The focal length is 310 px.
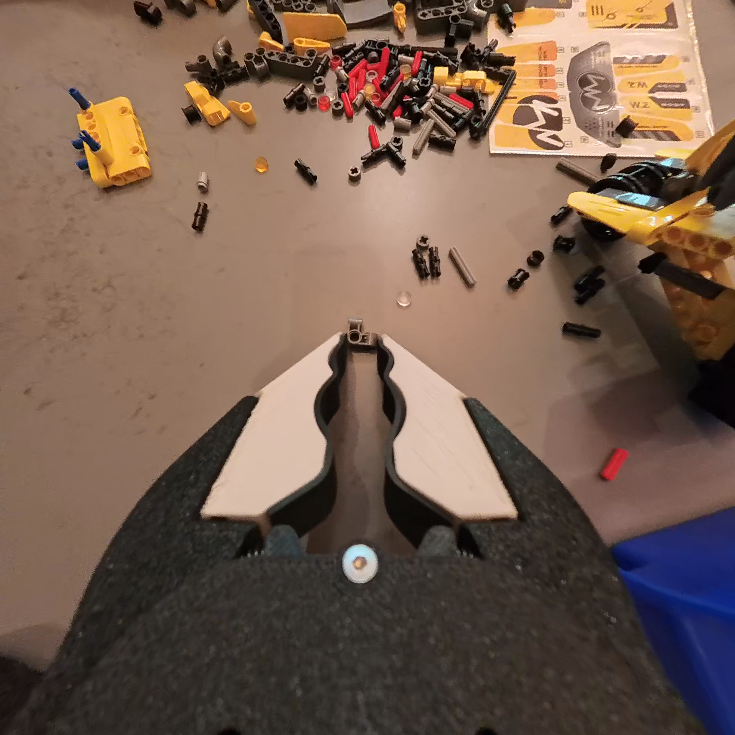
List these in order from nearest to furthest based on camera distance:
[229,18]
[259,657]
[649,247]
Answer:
1. [259,657]
2. [649,247]
3. [229,18]

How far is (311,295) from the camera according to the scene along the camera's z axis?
16.7cm

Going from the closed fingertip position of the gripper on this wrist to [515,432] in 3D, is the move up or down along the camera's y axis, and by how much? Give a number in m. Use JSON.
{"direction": "down", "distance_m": 0.045}

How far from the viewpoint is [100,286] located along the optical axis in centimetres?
17.3

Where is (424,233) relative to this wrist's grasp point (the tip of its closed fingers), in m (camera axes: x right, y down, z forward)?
(0.032, -0.061, 0.020)

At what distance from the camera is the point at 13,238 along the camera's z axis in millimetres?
181

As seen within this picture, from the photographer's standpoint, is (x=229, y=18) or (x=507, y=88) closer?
(x=507, y=88)

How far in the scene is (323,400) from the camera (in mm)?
99

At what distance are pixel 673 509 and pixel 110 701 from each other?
0.198 m

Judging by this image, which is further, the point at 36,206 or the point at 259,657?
the point at 36,206

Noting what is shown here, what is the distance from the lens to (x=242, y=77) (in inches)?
7.90

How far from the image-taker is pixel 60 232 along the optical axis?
0.181 metres

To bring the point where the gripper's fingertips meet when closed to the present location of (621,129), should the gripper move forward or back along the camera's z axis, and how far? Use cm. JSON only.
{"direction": "forward", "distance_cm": 2.7}

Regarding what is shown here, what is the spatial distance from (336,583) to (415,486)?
27mm

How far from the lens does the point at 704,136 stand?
179 mm

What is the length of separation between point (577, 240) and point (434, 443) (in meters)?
0.159

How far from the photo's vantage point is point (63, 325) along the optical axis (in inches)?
6.62

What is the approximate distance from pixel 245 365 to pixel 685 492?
216 mm

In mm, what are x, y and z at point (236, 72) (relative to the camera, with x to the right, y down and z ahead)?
(-84, -188, 197)

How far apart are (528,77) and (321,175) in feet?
0.477

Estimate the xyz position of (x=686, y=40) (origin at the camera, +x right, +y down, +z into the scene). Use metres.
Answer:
(0.201, -0.206, 0.194)

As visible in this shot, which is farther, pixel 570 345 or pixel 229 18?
pixel 229 18

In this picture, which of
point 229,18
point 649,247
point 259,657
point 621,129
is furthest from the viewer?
point 229,18

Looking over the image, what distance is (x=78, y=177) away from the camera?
0.189m

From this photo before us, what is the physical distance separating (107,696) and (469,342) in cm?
15.7

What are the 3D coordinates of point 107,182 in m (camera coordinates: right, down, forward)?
(-0.153, -0.109, 0.182)

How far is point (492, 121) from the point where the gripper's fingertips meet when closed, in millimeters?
158
